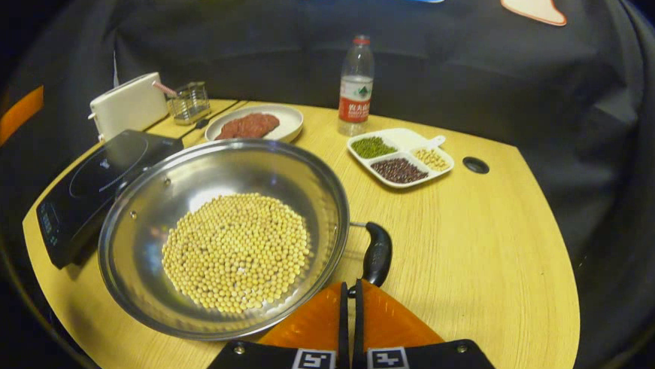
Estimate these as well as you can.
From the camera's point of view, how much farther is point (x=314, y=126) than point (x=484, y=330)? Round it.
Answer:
37 cm
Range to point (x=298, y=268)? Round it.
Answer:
22 cm
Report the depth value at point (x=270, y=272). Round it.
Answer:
22 cm
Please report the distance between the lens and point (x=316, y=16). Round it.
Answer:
45 cm
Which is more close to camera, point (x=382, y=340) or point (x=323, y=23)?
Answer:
Point (x=382, y=340)
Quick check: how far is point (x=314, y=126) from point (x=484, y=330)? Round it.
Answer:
52 cm
